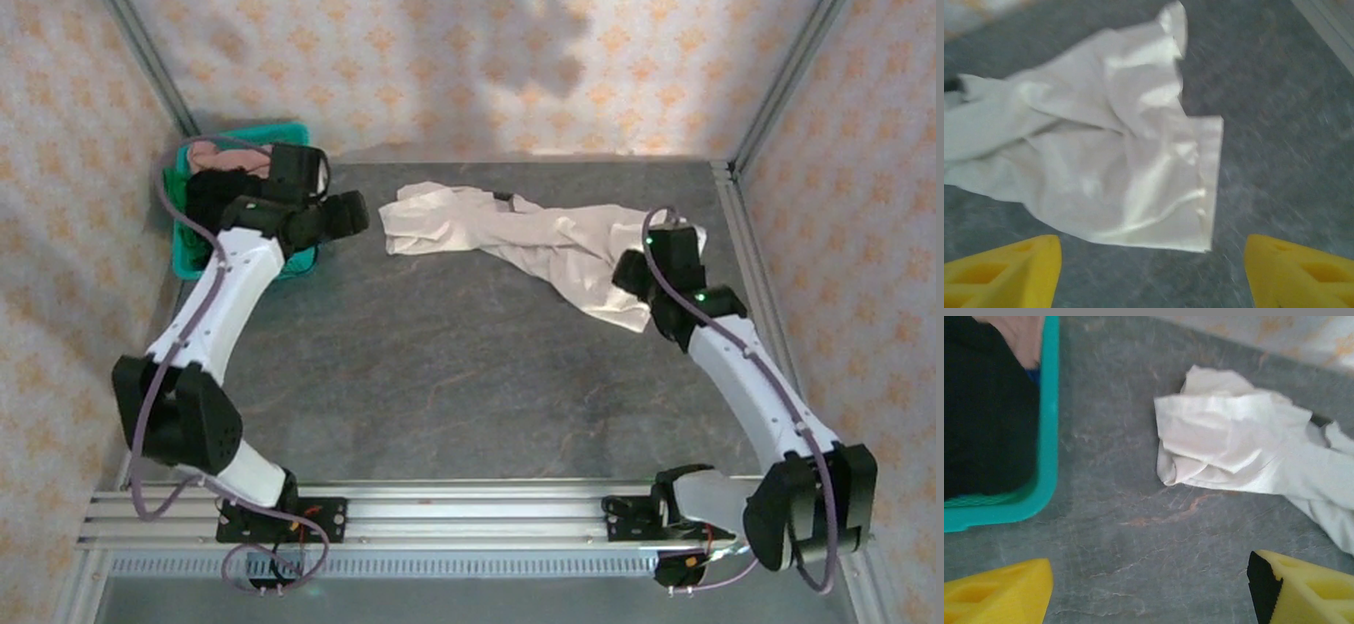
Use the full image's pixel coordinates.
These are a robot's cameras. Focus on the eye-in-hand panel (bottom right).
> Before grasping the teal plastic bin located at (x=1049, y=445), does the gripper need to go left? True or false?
true
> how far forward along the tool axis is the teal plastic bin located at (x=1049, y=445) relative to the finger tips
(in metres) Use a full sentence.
Ignoring sideways offset, the teal plastic bin located at (x=1049, y=445) is ahead of the fingertips along the gripper's axis by 0.121 metres.
